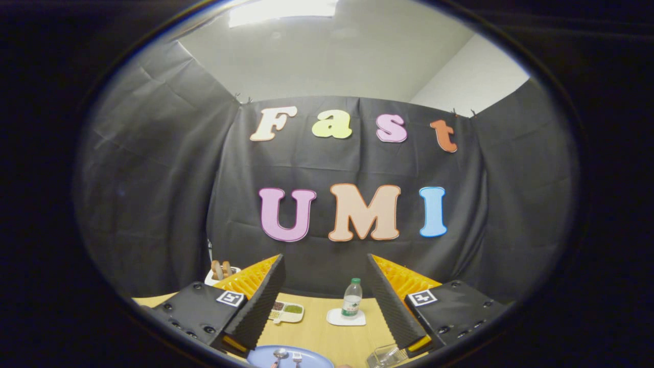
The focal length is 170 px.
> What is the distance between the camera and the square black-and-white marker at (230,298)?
5.6 cm
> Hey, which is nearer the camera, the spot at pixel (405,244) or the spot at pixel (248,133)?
the spot at pixel (405,244)
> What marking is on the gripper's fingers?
Each side of the gripper has a square black-and-white marker on it.
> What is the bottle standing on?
The bottle is standing on a small white tray or dish on the table.
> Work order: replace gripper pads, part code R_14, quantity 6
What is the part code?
R_14
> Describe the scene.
A black and yellow gripper reaches toward a light wooden table holding a bottle, a blue plate and some other small items. Behind it hangs a black curtain with colorful letters reading "Fast UMI". The view is round, as if through a fisheye lens.
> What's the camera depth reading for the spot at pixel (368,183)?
82.6 cm
